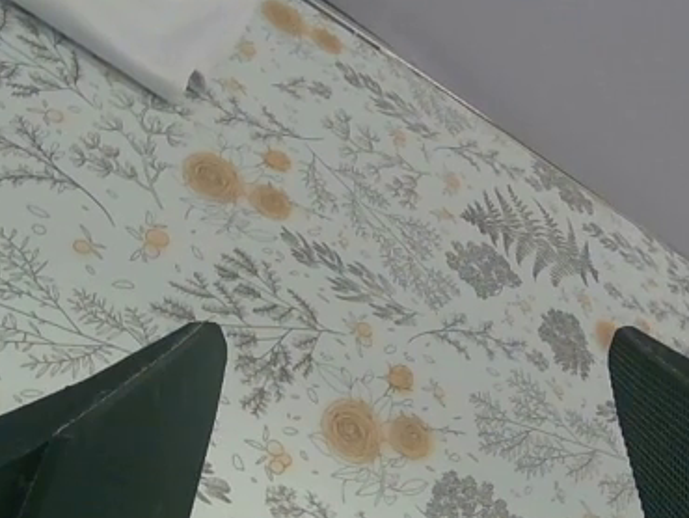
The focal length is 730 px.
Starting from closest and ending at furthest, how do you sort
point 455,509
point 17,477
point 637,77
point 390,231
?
point 17,477 → point 455,509 → point 390,231 → point 637,77

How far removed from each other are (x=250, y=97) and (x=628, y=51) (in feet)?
1.176

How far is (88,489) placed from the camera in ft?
0.308

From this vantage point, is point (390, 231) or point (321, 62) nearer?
point (390, 231)

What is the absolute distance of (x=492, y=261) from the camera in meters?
0.576

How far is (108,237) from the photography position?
0.411 m

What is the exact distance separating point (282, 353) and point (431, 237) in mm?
176

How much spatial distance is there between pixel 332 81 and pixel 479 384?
0.271 m

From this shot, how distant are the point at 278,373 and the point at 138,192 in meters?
0.133

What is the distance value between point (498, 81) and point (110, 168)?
16.04 inches

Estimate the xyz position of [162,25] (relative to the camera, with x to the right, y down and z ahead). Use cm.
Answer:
(-12.0, -15.6, 49.8)

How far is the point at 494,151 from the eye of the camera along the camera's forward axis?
2.186 feet

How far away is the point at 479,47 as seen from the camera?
0.683 meters

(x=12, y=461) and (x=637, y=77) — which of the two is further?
(x=637, y=77)

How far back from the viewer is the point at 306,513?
1.250 feet

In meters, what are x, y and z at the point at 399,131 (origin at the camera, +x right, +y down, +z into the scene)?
(0.047, -0.106, 0.605)

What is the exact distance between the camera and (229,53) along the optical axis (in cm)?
54.1

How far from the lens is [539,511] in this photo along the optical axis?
46.0cm

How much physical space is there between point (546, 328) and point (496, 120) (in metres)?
0.258

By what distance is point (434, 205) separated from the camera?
0.575 metres

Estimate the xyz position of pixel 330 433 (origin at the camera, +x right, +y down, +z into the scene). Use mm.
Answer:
(-7, 98, 415)

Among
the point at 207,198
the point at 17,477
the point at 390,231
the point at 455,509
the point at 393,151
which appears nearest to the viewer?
the point at 17,477

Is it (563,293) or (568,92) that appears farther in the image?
(568,92)
